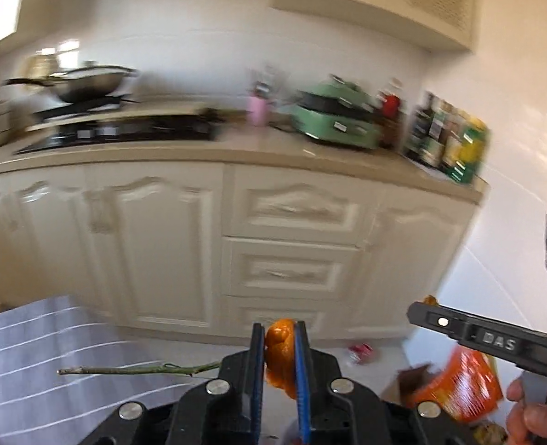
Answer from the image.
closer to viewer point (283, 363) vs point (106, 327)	Point (283, 363)
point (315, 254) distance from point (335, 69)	817 millimetres
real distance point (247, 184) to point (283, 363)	652 millimetres
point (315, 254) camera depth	848 millimetres
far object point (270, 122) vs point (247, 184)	Point (270, 122)
